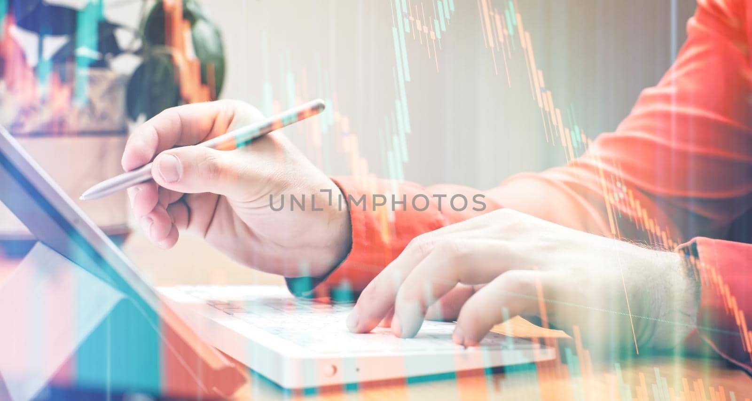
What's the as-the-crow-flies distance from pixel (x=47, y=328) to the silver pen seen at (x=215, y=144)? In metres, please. 0.153 m
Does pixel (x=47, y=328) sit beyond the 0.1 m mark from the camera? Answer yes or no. yes
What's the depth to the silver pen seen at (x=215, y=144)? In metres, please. 0.397 m
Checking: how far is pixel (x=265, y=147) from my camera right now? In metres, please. 0.423 m
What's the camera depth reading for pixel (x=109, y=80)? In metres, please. 0.510 m
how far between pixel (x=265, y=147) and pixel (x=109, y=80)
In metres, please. 0.156 m
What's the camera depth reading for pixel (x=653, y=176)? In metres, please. 0.583 m
